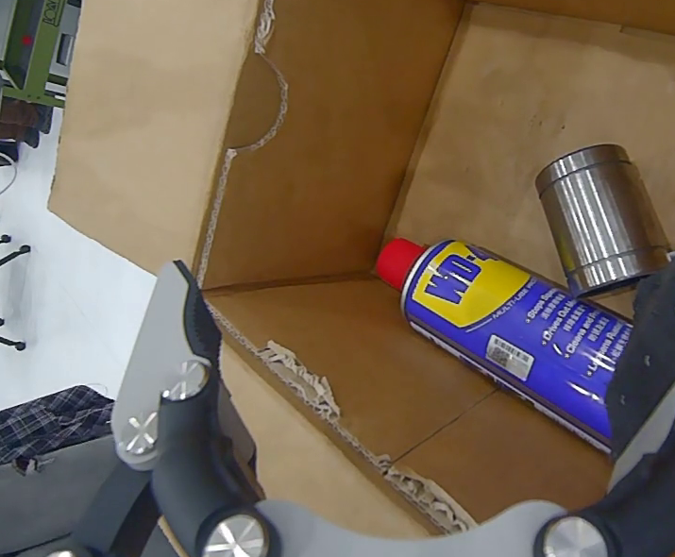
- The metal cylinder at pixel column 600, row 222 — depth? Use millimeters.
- ~200 mm.
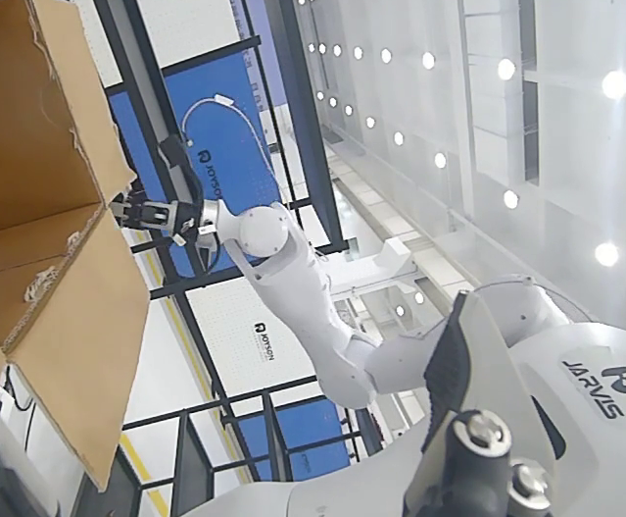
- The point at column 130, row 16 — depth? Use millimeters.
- ~1107 mm.
